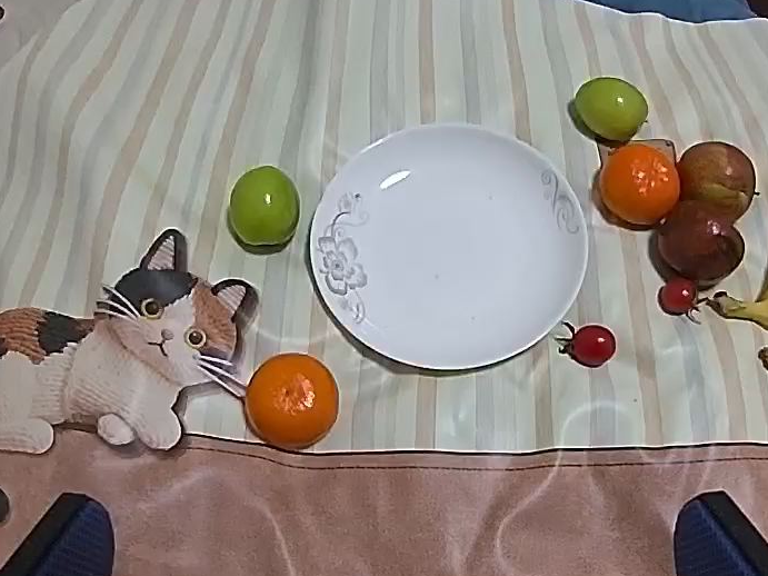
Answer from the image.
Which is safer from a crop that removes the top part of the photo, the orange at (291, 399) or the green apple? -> the orange
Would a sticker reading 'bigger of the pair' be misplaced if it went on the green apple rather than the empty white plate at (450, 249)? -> yes
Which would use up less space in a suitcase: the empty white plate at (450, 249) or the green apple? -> the green apple
